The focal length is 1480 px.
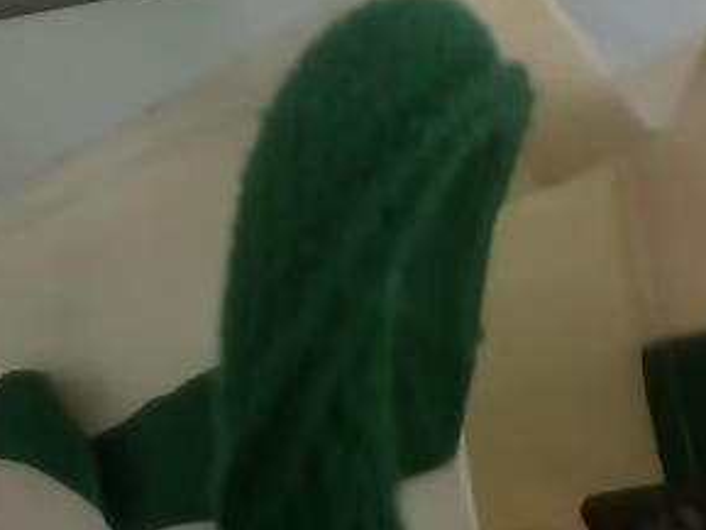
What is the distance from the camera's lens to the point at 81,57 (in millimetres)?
498

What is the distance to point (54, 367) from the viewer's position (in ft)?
1.44

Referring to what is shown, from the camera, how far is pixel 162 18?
0.50 meters

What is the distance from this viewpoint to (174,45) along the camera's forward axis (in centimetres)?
50.2

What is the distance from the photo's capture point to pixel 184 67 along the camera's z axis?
1.641ft
